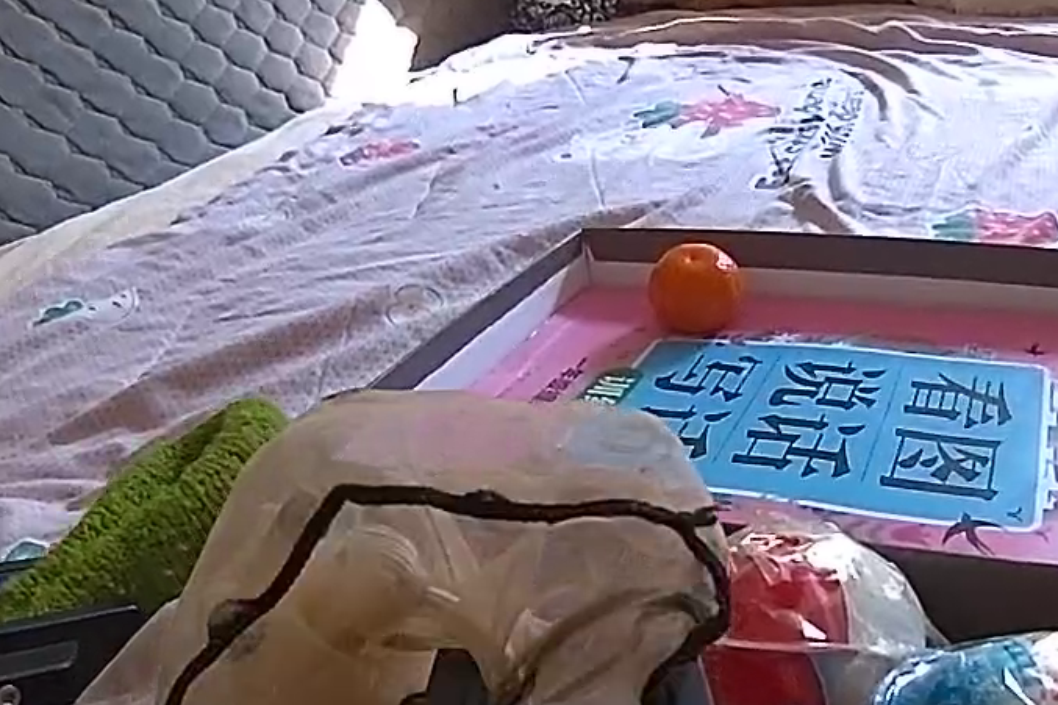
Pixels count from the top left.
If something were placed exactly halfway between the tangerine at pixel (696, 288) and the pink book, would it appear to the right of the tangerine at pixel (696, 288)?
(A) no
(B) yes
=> (B) yes
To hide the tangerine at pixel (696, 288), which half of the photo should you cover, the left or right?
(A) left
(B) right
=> (B) right
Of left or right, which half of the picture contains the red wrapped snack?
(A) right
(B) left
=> (A) right
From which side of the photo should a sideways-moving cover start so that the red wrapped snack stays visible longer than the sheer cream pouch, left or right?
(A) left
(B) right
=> (A) left
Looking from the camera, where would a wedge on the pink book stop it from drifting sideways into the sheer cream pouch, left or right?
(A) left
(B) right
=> (A) left
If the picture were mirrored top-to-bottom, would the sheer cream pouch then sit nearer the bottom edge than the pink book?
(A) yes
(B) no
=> (B) no
